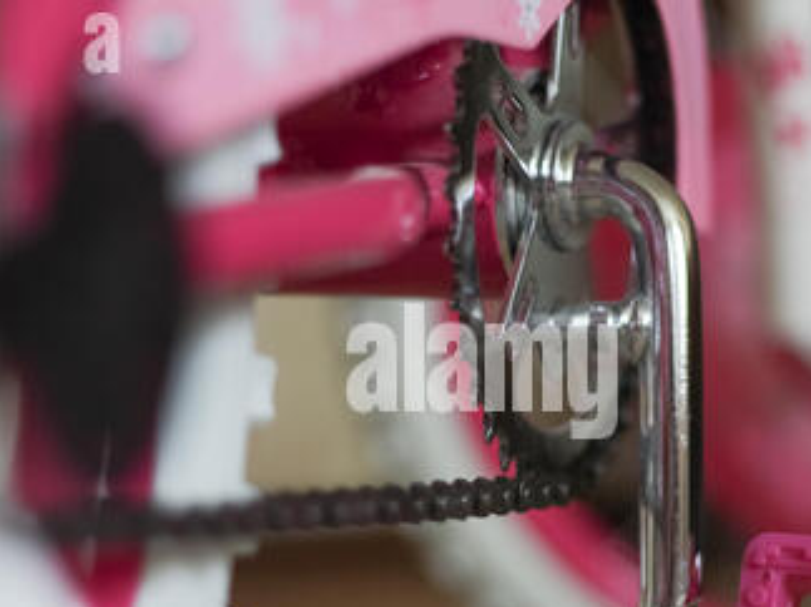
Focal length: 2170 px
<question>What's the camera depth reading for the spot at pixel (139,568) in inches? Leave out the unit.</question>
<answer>21.5</answer>
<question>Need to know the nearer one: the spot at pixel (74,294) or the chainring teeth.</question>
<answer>spot at pixel (74,294)</answer>
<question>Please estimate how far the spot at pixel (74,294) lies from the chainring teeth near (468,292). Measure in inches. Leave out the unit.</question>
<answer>4.9</answer>
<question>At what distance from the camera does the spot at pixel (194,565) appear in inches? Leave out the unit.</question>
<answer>22.2</answer>
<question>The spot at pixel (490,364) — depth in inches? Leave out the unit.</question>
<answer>22.5</answer>
